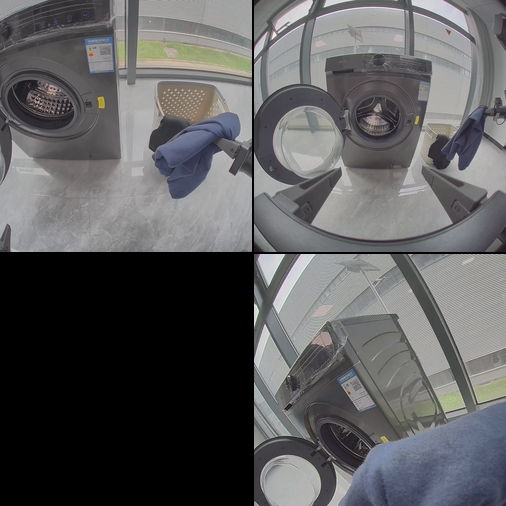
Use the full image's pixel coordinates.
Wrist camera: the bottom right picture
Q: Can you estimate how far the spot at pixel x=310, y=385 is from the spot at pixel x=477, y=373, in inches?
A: About 39.6 inches, straight-line.
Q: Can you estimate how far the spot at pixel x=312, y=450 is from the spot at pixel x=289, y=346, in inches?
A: About 56.8 inches, straight-line.
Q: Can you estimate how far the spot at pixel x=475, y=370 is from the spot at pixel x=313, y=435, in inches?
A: About 42.1 inches, straight-line.
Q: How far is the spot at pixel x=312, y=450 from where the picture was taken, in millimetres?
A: 643 millimetres from the camera.
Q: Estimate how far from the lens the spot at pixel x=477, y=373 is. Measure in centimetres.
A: It's about 91.8 centimetres away.
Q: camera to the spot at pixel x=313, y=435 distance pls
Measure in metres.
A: Roughly 0.677 metres from the viewpoint.
